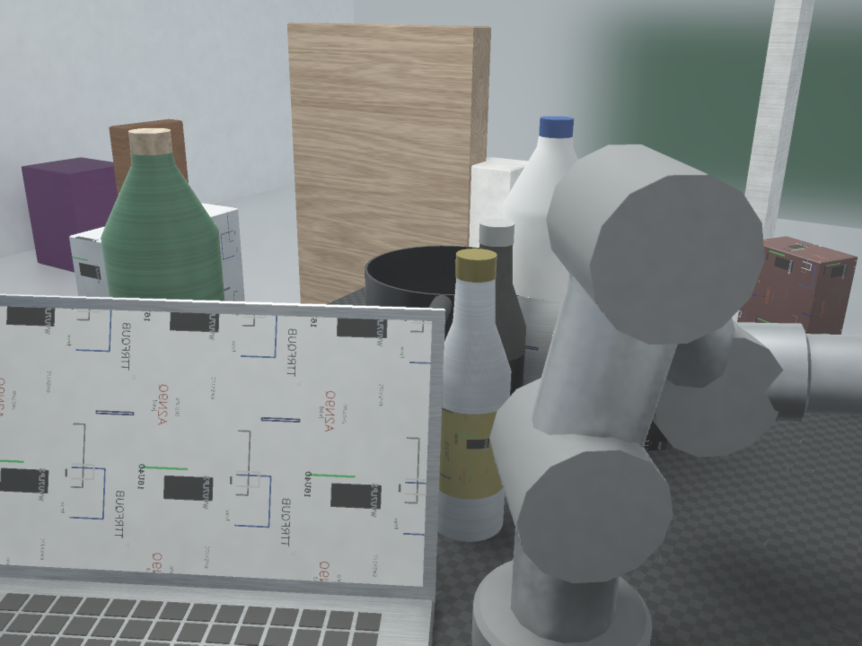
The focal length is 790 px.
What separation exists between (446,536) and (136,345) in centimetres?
28.3

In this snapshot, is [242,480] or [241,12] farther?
[241,12]

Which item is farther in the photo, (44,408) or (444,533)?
(444,533)

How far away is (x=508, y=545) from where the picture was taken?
2.080ft

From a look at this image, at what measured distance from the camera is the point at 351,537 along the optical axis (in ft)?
1.832

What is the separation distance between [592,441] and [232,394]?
265 mm

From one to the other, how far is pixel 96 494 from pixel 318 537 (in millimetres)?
163

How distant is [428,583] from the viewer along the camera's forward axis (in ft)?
1.823

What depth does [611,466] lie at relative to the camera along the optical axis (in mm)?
427

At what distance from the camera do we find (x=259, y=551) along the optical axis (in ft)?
1.843

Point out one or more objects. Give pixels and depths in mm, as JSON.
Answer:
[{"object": "bottle", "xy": [472, 405], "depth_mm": 593}]

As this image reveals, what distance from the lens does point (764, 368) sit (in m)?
0.513

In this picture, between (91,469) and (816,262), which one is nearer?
(91,469)

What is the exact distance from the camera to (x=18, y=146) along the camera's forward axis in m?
3.799

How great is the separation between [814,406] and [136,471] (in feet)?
1.537

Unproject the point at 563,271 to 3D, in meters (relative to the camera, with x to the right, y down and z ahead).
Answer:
(0.119, -0.046, 0.712)

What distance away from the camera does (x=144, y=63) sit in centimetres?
433.1

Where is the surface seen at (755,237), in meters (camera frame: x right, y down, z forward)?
(0.158, -0.042, 0.387)
